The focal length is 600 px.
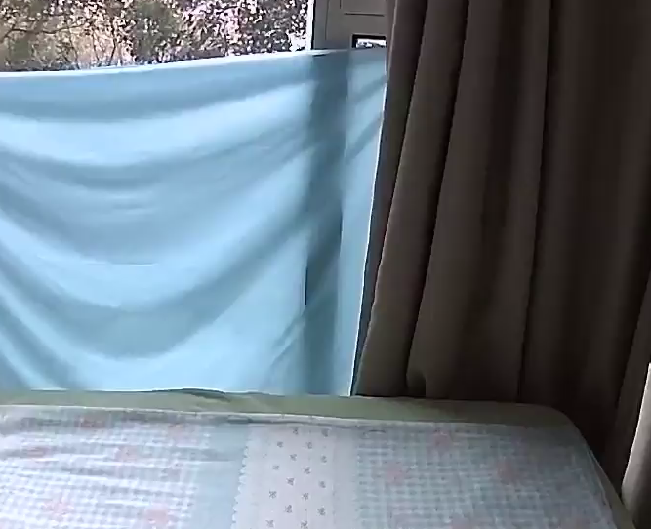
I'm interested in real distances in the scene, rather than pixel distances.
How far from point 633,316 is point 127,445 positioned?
3.048 feet

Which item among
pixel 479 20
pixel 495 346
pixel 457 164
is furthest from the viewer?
pixel 495 346

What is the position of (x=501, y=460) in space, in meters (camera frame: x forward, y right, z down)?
(0.904, 0.285, 0.312)

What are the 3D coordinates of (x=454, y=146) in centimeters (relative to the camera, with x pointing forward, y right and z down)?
(96.1, 20.6, -19.8)

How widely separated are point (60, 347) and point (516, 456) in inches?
41.26

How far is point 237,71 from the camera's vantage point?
3.771 feet

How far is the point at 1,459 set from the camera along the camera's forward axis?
0.893 meters

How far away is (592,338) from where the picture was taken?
3.459 feet

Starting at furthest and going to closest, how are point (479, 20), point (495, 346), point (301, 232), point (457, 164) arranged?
point (301, 232) → point (495, 346) → point (457, 164) → point (479, 20)

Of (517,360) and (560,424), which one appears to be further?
(517,360)

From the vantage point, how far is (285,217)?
123.6 cm

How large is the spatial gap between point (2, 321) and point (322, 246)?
799 mm

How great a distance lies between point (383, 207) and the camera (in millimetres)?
1037

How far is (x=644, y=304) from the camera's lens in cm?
96.6

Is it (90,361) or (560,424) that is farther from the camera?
(90,361)

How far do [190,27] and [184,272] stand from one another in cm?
52.4

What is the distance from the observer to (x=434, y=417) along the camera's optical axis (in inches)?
40.22

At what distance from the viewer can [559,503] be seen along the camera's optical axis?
0.797 meters

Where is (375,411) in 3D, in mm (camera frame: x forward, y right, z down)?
(1040, 88, 260)

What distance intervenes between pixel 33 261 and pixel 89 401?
397 mm

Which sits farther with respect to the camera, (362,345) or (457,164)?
(362,345)

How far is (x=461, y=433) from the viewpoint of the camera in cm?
96.9

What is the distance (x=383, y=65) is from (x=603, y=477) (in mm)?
856
